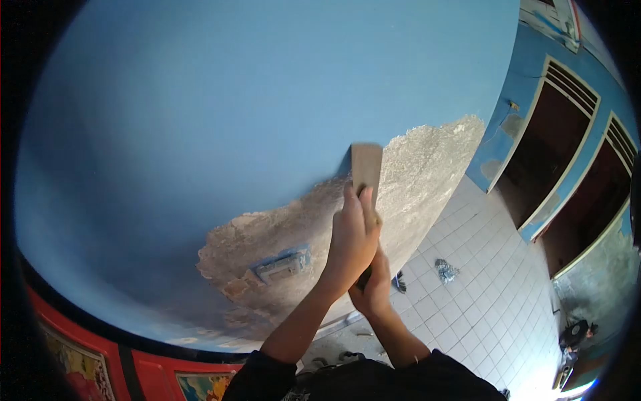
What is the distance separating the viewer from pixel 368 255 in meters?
0.23

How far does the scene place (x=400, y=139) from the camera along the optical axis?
0.878 feet

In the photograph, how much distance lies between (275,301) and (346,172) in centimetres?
42.1

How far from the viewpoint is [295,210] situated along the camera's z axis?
27.3 centimetres

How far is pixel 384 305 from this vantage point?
0.25 m

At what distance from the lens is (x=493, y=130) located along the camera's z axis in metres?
2.22

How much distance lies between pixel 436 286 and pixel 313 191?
1.98m

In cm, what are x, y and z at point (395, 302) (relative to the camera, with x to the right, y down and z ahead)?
(59.1, 92.1, 168.8)

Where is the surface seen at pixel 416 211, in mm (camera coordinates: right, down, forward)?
(211, 20, 485)

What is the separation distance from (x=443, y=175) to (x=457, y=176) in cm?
8.9

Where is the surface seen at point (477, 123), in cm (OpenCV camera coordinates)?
(30.6, -16.7, 32.9)

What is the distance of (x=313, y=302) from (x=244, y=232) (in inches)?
5.05

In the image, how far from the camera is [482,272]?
1828mm

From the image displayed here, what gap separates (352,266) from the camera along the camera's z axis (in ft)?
0.75

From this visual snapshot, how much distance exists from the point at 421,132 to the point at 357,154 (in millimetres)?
120

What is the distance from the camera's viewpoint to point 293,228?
298 millimetres

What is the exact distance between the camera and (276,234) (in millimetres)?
295

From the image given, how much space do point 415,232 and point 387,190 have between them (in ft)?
1.10
